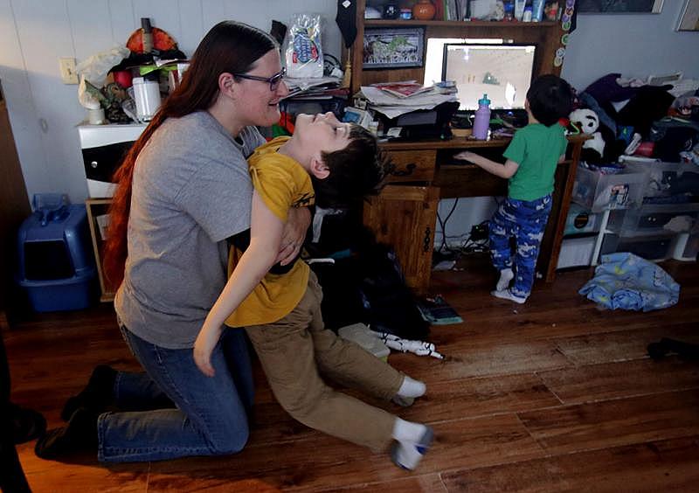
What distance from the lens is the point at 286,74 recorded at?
253 cm

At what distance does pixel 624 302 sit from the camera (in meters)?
2.57

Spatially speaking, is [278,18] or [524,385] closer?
[524,385]

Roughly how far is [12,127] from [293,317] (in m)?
1.96

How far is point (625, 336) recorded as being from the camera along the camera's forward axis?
2361 mm

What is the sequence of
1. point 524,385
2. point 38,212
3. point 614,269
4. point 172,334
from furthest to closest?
point 614,269, point 38,212, point 524,385, point 172,334

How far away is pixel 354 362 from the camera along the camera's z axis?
170 cm

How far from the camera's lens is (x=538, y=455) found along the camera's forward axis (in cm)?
168

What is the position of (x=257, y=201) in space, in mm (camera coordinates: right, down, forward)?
(-204, -100, 1135)

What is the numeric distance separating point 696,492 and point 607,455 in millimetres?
250

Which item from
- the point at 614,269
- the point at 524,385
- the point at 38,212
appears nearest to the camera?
the point at 524,385

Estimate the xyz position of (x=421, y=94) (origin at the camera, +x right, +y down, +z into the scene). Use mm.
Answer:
(349, -734, 2482)

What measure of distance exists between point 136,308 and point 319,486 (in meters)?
0.75

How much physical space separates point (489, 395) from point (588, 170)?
1532 mm

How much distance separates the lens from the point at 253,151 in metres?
1.47

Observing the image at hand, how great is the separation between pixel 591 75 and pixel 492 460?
2.44 meters

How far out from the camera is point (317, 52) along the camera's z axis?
2.52 m

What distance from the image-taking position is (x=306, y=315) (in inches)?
59.7

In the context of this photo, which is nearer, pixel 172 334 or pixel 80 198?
pixel 172 334

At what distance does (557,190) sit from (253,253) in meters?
2.09

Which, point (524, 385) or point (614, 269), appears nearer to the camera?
point (524, 385)

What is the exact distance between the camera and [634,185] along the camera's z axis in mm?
2805

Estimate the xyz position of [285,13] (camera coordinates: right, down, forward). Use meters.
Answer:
(-0.33, -1.18, 2.60)
